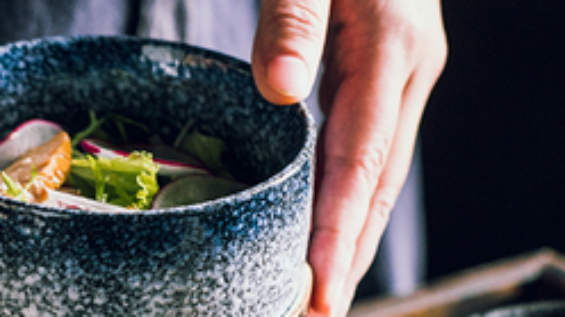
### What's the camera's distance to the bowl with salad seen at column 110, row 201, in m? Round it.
0.58 m

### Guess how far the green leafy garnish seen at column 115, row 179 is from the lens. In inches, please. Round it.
23 in

